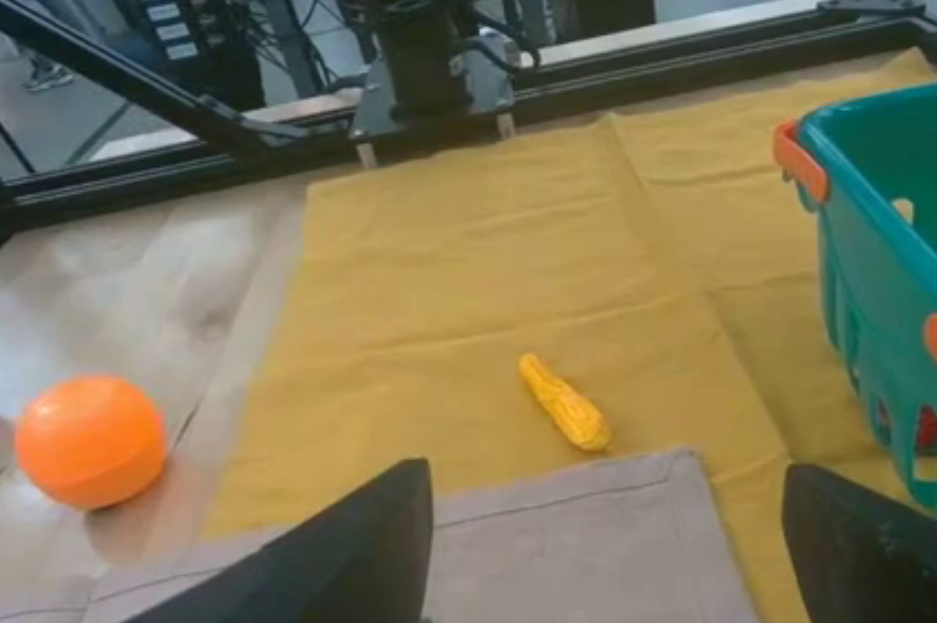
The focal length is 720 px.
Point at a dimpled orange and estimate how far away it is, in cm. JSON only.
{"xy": [91, 447], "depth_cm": 28.0}
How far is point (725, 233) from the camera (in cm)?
37.6
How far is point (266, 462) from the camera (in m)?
0.303
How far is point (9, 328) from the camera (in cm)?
44.0
